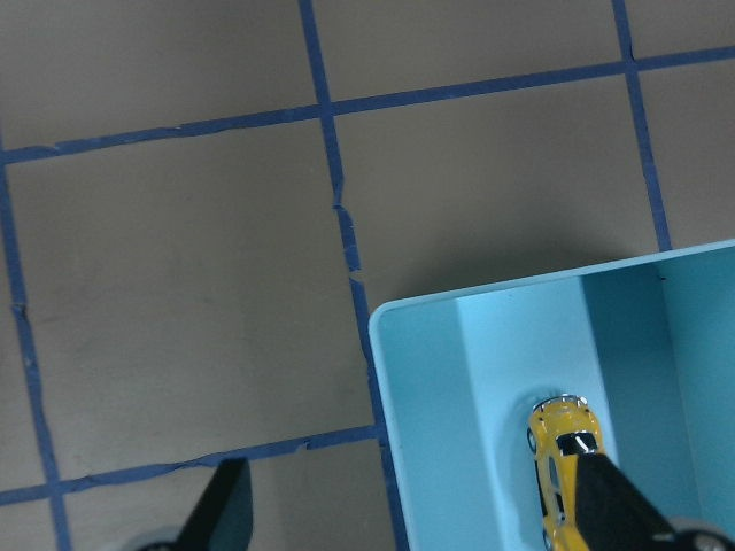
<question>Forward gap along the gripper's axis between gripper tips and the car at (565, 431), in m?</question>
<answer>0.201 m or so.</answer>
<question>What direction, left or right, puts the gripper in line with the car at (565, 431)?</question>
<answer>For the car at (565, 431), it's right.</answer>
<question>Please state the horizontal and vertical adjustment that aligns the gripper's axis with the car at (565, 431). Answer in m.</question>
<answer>Shift 0.122 m right and 0.072 m down.</answer>
